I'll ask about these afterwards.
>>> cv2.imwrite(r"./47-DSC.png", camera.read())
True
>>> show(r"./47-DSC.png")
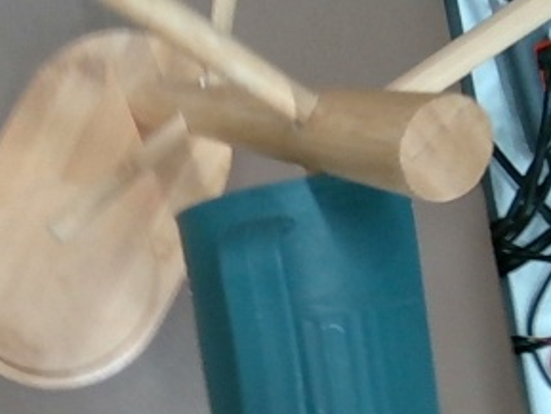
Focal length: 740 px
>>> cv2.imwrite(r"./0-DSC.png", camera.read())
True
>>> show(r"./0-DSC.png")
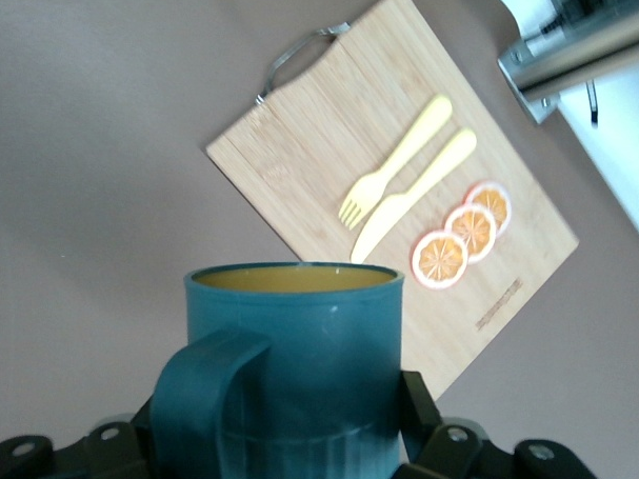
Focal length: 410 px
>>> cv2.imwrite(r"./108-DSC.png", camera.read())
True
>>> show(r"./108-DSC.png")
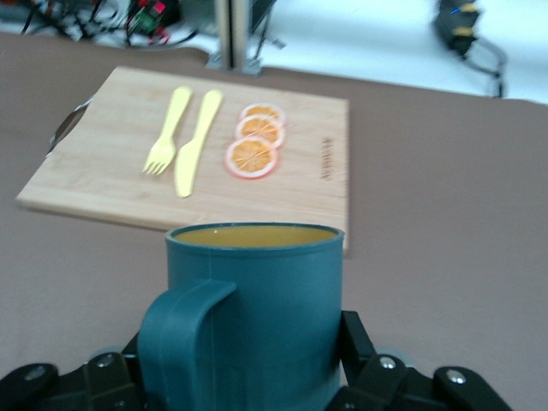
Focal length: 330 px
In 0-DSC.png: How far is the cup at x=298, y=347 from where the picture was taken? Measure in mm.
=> 104 mm
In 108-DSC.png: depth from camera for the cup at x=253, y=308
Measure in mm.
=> 105 mm
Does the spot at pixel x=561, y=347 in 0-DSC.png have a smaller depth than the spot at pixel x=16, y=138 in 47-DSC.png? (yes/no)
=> No
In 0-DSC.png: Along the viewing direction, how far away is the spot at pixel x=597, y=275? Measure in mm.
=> 474 mm
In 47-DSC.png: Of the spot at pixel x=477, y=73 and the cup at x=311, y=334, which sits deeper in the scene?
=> The spot at pixel x=477, y=73
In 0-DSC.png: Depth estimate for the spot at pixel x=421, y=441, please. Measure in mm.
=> 116 mm
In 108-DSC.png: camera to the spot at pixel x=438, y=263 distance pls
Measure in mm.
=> 335 mm
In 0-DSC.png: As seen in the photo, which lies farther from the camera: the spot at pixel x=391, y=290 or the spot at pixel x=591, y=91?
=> The spot at pixel x=591, y=91
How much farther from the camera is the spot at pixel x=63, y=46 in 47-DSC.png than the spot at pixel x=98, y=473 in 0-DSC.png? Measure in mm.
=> 324 mm
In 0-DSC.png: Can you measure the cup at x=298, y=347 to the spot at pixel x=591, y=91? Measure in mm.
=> 527 mm
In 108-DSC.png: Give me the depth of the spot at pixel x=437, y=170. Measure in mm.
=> 412 mm
